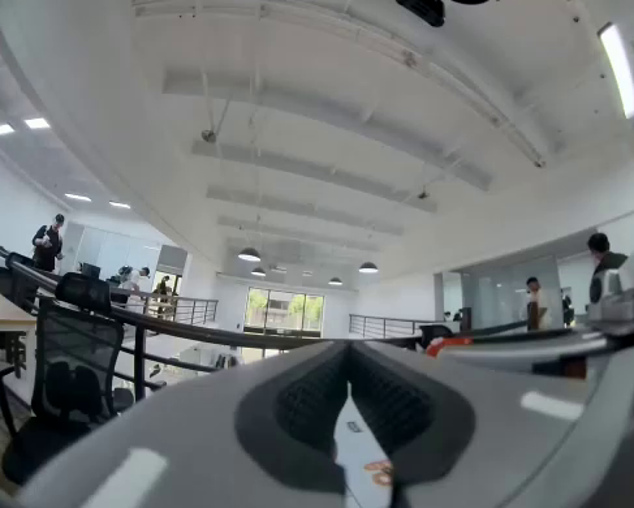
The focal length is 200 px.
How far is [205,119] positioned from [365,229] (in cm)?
457.2

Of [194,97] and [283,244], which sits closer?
[194,97]

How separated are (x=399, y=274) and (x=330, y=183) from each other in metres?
3.443

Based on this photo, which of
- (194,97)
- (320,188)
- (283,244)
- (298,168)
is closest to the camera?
(194,97)

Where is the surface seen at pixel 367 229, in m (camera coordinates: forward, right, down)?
(5.436, 1.449, -0.691)

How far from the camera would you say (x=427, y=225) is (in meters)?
4.765

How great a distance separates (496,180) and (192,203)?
6.552m

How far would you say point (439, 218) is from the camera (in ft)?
14.512

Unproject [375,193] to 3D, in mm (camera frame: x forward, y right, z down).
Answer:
(3914, 1233, -1294)

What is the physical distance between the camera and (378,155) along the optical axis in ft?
9.990

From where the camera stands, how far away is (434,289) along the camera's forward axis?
14.335 feet

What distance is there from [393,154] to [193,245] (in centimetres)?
488.4

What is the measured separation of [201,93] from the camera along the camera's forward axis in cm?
189.5

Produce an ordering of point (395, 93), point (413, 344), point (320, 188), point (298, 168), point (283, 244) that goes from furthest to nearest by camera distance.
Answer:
point (283, 244)
point (320, 188)
point (298, 168)
point (395, 93)
point (413, 344)

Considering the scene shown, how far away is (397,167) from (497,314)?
4622 mm

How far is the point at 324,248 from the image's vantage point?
6.731 m

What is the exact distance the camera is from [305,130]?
108.60 inches

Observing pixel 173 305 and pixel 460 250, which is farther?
pixel 173 305

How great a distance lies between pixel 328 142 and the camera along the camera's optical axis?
2936mm

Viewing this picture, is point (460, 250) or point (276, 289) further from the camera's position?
point (276, 289)

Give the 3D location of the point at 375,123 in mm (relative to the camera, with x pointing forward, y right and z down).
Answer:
(2348, 790, -1856)

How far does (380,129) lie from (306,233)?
158.26 inches

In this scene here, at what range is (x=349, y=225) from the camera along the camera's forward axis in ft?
17.379
